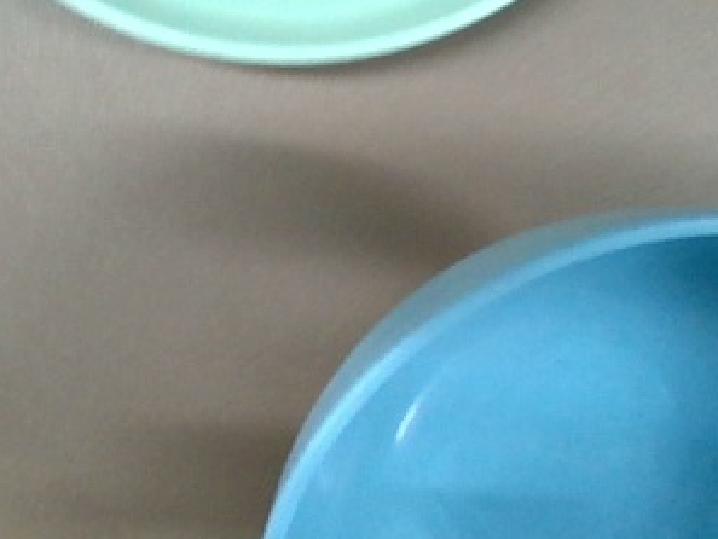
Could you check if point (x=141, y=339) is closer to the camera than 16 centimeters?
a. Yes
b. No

b.

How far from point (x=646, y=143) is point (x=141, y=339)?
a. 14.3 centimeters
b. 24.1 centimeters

a.

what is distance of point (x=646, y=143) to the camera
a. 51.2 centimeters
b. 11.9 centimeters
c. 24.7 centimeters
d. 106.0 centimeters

c.

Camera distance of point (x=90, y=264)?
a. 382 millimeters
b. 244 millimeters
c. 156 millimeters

b.

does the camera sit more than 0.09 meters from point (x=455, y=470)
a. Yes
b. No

a.

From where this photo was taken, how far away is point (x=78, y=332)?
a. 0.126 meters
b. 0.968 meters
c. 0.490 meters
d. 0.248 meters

d.

